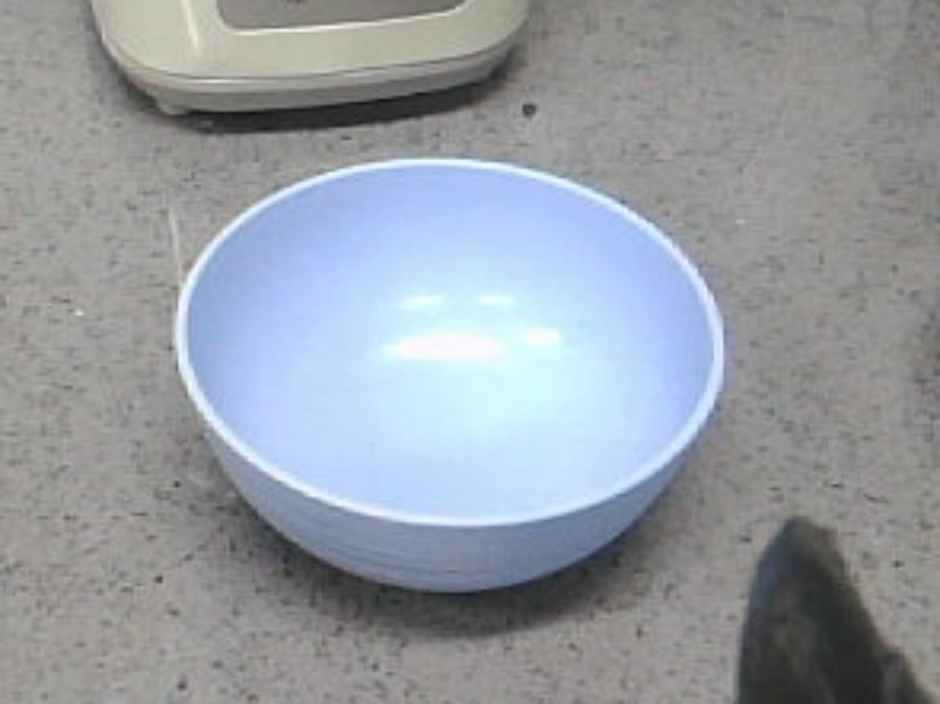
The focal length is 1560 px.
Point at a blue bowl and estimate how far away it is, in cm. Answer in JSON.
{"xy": [454, 364], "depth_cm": 43.7}
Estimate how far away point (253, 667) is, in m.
0.371
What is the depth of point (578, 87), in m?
0.556
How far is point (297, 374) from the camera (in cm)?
42.2
